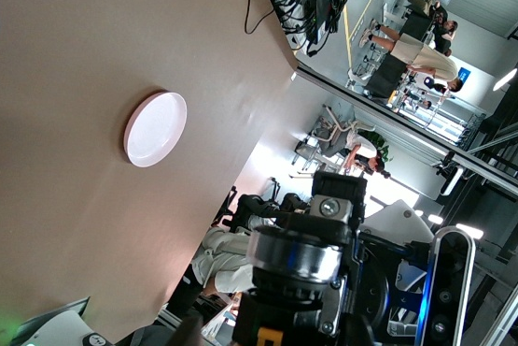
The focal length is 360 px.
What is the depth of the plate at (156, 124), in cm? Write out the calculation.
Physical size ≈ 18.2 cm
Edges: (132, 162), (177, 93)
Apparent size = √((177 - 132)² + (162 - 93)²) = 82 px
Distance = focal length · physical size / apparent size = 360 · 18.2 / 82 = 79.9 cm
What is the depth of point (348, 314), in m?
0.196
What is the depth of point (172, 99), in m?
0.805
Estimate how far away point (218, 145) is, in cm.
120.2
